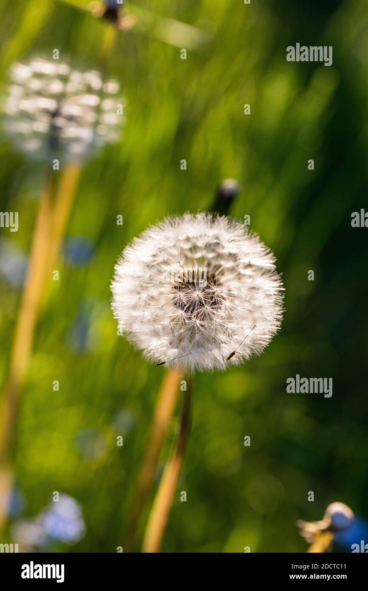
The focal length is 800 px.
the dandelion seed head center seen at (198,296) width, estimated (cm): 1.4
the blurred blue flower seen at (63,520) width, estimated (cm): 1.4
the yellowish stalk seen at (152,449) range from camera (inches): 9.7
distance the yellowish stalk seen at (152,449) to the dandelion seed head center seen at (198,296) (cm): 5.6
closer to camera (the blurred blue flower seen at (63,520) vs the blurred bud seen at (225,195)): blurred bud
